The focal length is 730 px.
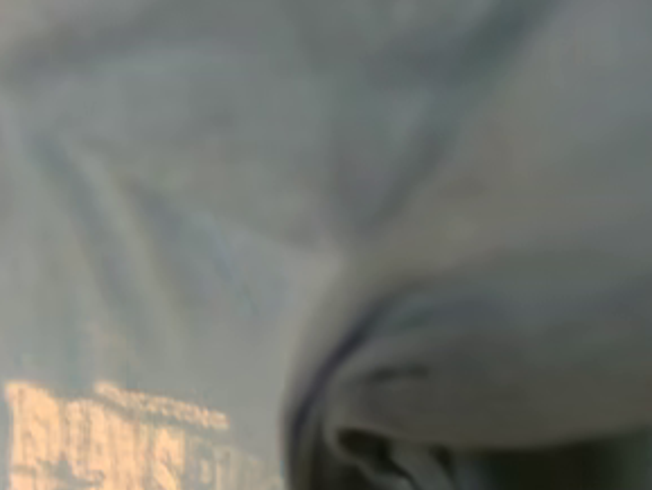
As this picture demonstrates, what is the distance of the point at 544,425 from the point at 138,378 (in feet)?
0.276

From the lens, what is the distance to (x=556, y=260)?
0.099 m

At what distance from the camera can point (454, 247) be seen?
10.7cm

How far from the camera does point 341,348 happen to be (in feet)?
0.391

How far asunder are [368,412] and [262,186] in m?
0.041

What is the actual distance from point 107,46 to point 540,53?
7.4 centimetres

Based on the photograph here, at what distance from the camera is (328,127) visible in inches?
4.51

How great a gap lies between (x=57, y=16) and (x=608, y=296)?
4.04 inches

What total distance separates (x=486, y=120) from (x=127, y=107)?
0.213ft

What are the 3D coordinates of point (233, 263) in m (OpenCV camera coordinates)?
(-0.016, 0.003, 0.132)

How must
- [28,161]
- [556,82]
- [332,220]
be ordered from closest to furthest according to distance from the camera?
1. [556,82]
2. [332,220]
3. [28,161]

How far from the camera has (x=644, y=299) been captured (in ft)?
0.309

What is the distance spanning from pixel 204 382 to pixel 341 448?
0.035 m

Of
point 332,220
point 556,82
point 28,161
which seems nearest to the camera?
point 556,82

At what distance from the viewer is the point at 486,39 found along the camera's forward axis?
0.101 metres

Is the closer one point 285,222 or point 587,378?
point 587,378

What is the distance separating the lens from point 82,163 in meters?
0.143

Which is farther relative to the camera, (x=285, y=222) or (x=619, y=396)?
(x=285, y=222)

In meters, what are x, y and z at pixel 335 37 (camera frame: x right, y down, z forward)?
(0.002, -0.031, 0.111)

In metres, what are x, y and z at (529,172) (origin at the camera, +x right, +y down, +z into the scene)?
(0.028, -0.010, 0.101)

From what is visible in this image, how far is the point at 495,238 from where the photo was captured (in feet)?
0.339

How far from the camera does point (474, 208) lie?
10.5 cm

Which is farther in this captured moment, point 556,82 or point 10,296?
point 10,296
